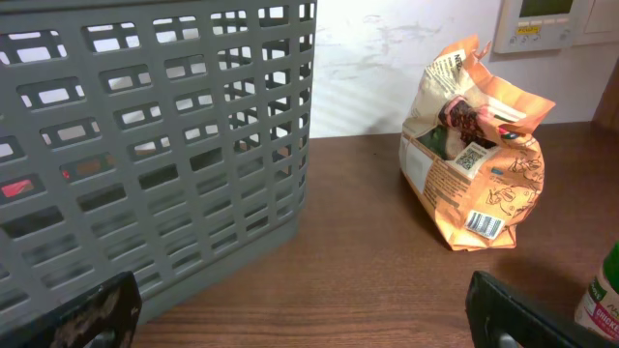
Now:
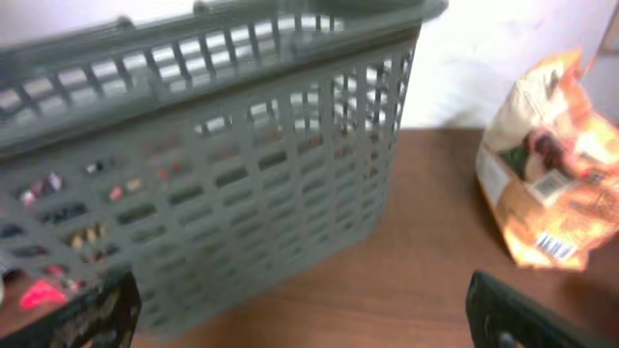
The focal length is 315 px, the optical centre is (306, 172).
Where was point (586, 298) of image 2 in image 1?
[521, 274]
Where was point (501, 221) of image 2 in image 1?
[430, 207]
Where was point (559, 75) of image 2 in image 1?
[462, 59]
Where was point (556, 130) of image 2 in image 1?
[468, 100]
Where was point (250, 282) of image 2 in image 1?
hidden
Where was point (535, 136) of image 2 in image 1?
[449, 108]
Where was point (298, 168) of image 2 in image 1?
[179, 129]
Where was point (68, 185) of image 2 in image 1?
out of view
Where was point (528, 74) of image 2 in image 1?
[435, 62]
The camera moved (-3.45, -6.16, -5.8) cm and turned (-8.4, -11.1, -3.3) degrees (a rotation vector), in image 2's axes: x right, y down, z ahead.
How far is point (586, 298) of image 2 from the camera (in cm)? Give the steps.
Same point in image 1: (521, 274)
Lens distortion: small
With the camera's turn undone = (521, 274) rotated by (8.4, 11.1, 3.3) degrees = (607, 253)
Shift in y = 253 - 298 = -45 px
Pixels from centre = 253 - 172 = 81 px
Depth = (focal length * move down - pixels from centre * move ahead) / shift = (315 * (-6.16) - 81 * (-5.8)) / (-45) = (-1940.4 - (-469.8)) / (-45) = -1470.6 / (-45) = 32.7 cm
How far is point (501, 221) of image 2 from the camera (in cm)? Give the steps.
Same point in image 1: (430, 207)
Lens distortion: small
With the camera's turn undone = (430, 207) rotated by (8.4, 11.1, 3.3) degrees = (505, 171)
Shift in y = 171 - 221 = -50 px
Pixels from centre = 171 - 172 = -1 px
Depth = (focal length * move down - pixels from centre * move ahead) / shift = (315 * (-6.16) - (-1) * (-5.8)) / (-50) = (-1940.4 - 5.8) / (-50) = -1946.2 / (-50) = 38.9 cm
